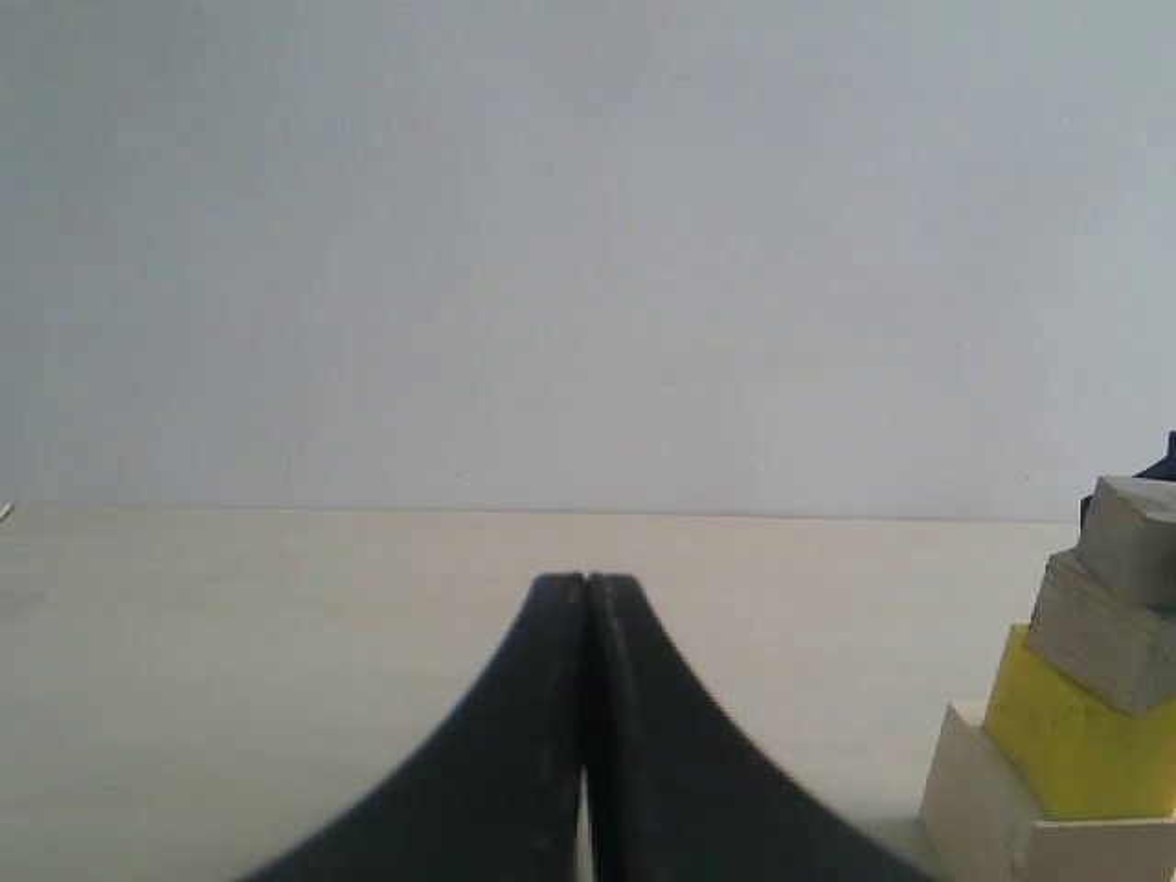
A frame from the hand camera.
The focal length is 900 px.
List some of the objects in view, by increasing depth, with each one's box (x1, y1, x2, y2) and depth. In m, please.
1. beige wooden block: [1077, 478, 1176, 606]; 0.358 m
2. beige wooden block: [1025, 549, 1176, 715]; 0.367 m
3. yellow block: [983, 625, 1176, 821]; 0.386 m
4. beige wooden block: [921, 702, 1176, 882]; 0.430 m

